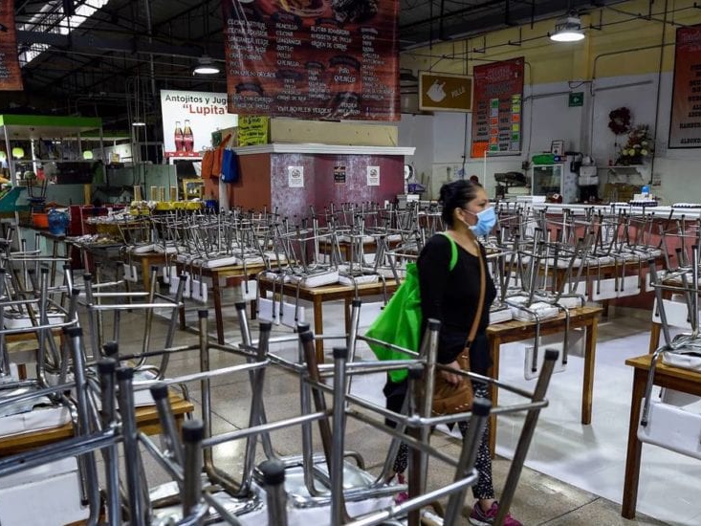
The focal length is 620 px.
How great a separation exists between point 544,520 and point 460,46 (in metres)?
13.7

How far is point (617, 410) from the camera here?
3.96m

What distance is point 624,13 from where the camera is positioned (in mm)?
11290

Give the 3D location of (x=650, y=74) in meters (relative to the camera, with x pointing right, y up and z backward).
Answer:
(5.11, 3.23, -11.13)

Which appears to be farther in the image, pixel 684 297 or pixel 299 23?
pixel 299 23

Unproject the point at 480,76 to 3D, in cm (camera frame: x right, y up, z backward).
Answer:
(248, 358, -1225)

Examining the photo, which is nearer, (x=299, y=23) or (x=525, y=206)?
(x=299, y=23)

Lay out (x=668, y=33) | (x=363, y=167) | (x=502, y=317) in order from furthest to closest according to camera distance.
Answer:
1. (x=668, y=33)
2. (x=363, y=167)
3. (x=502, y=317)

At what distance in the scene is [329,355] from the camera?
5.09 m

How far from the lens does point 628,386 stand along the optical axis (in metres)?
4.38

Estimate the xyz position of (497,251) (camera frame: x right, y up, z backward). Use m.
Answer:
(1.00, 0.08, -4.37)

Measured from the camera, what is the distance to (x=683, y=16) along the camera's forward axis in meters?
10.8

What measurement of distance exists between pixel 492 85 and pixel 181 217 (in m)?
7.19

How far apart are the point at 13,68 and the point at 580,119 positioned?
1004 cm

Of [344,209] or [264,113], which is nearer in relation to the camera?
[264,113]

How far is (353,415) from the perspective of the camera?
4.56 feet

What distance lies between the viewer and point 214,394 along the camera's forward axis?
4126 mm

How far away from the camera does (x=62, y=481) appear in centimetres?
165

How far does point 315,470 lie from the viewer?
179 cm

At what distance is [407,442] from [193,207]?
8417mm

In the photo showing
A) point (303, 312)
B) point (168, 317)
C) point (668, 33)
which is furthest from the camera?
point (668, 33)

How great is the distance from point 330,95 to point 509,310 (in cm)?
398

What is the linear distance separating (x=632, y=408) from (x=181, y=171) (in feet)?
40.6
